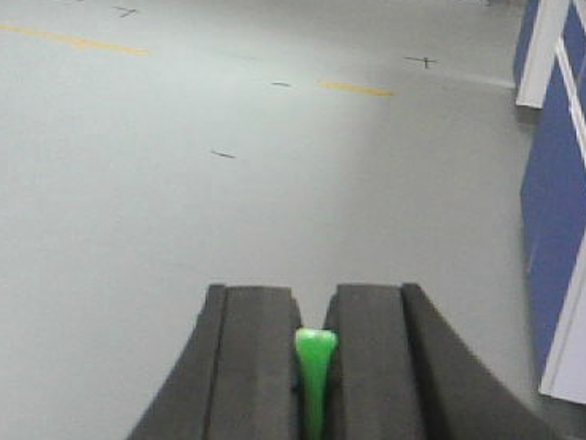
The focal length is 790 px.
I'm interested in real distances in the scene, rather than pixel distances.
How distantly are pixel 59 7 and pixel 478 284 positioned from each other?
7.375 feet

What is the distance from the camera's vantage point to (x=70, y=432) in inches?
56.32

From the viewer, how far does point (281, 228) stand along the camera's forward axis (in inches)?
79.56

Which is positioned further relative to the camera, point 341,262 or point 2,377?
point 341,262

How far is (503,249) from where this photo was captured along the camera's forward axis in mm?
2038

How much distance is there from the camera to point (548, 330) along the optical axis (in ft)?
4.923

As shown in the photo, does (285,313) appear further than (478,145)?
No

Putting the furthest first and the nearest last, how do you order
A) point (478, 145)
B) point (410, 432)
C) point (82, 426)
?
point (478, 145) → point (82, 426) → point (410, 432)

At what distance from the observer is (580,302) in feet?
4.513

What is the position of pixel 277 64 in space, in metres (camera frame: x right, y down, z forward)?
(-0.058, -0.595, 2.971)

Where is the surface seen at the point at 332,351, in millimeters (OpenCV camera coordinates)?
(5, 17, 105)

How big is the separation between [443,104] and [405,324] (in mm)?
2775

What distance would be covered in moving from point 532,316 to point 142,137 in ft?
4.125

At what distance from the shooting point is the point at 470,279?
1.912m

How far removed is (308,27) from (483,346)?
204.5cm

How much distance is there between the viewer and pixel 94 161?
221.5 cm

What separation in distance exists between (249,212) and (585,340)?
3.086 ft

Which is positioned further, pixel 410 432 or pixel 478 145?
pixel 478 145

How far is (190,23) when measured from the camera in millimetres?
3270

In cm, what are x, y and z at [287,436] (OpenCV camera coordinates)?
(-0.1, 2.3, 8.8)

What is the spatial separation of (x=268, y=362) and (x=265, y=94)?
2656 millimetres

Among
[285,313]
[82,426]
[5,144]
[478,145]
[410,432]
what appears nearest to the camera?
[410,432]

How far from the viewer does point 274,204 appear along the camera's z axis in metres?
2.113
